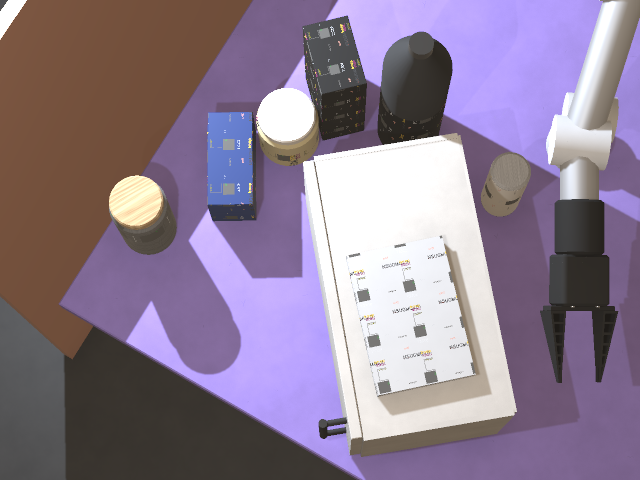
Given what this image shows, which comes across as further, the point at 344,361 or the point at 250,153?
the point at 250,153

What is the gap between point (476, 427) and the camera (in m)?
1.737

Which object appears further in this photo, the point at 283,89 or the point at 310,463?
the point at 310,463

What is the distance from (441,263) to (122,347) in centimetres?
122.3

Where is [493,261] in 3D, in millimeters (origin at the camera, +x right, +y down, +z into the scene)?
(239, 30, 1921)

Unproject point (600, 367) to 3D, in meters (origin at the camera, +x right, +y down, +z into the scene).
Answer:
(0.338, 0.153, 1.675)

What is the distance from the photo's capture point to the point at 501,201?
6.108 feet

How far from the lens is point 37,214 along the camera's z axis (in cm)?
215.6

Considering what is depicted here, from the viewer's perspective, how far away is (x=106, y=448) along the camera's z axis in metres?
2.738

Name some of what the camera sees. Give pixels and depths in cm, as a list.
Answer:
- bottle [413,89]: 172.2 cm
- can [505,184]: 180.9 cm

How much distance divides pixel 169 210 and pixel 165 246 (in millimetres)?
83

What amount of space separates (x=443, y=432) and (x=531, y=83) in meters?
0.549

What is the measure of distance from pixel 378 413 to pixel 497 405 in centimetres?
14.4

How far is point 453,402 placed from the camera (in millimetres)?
1678

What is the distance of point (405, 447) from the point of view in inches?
72.08

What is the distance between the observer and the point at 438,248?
171.4 centimetres

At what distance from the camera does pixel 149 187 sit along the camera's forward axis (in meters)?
1.805

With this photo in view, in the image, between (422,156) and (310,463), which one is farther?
(310,463)
